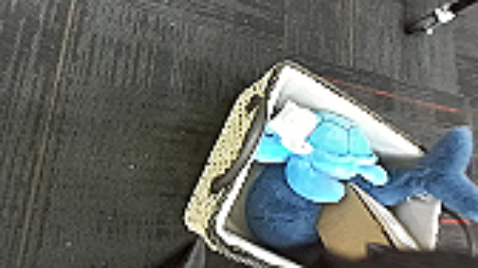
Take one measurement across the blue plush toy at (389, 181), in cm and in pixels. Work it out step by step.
Actual size ~ 33.3 cm
Opposite edges: (257, 181), (468, 181)
Apparent size = 468 - 257 = 211 px
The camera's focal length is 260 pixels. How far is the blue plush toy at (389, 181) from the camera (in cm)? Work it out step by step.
Depth = focal length * actual size / apparent size = 260 * 33.3 / 211 = 41.0 cm
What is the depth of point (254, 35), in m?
0.568
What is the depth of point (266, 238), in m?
0.400
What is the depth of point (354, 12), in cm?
68.6
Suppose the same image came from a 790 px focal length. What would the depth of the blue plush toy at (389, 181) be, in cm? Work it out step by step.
Depth = focal length * actual size / apparent size = 790 * 33.3 / 211 = 124.7 cm
